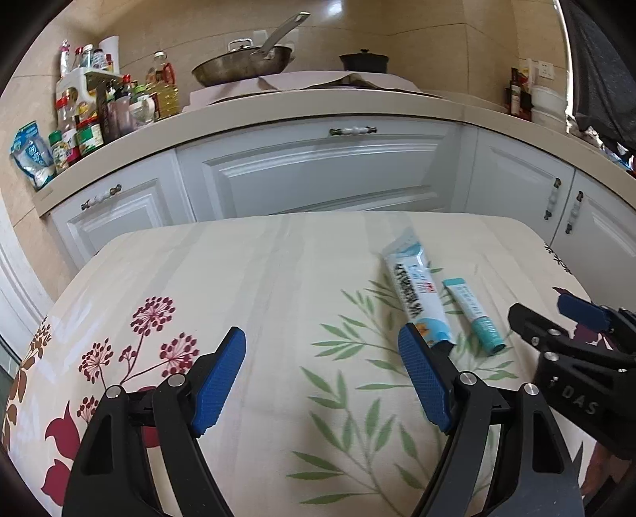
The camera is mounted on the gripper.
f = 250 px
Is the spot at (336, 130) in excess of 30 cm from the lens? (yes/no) yes
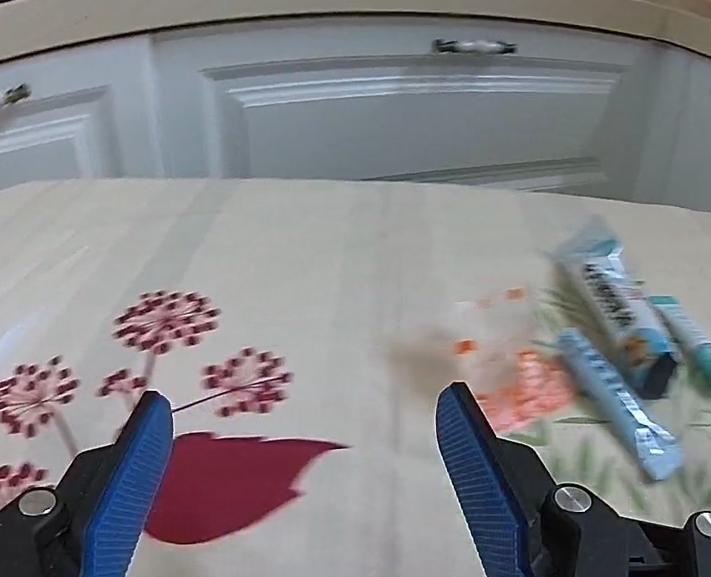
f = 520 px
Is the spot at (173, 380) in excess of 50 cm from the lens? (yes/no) no
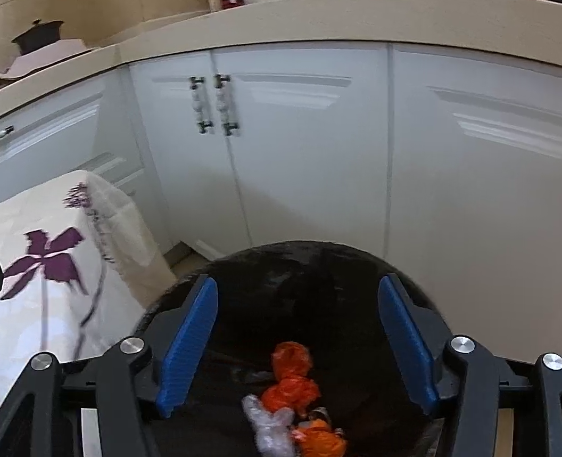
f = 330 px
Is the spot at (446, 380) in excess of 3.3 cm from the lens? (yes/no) yes
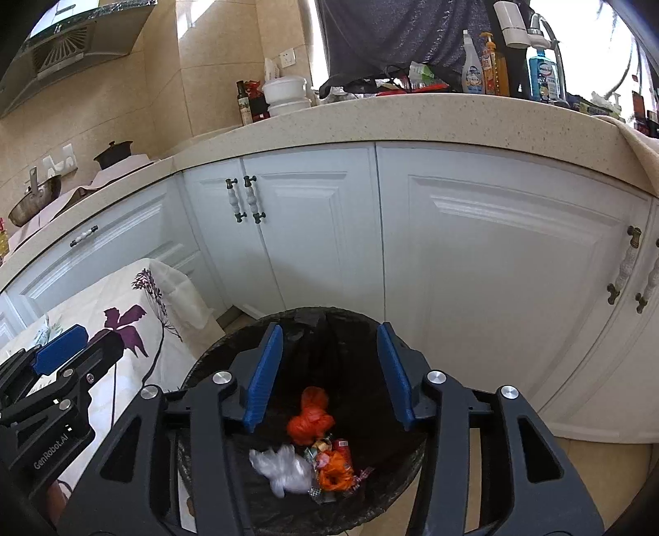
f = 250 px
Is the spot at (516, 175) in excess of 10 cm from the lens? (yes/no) yes
